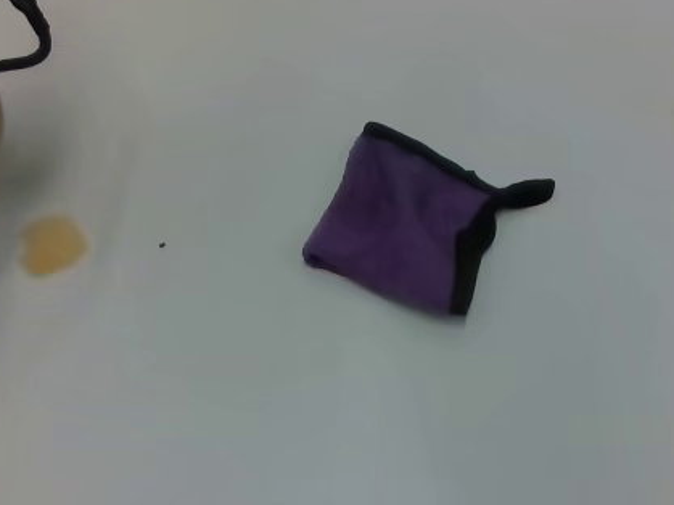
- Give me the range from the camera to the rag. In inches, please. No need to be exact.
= 23
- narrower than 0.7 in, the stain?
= nope
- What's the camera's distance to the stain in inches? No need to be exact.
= 23
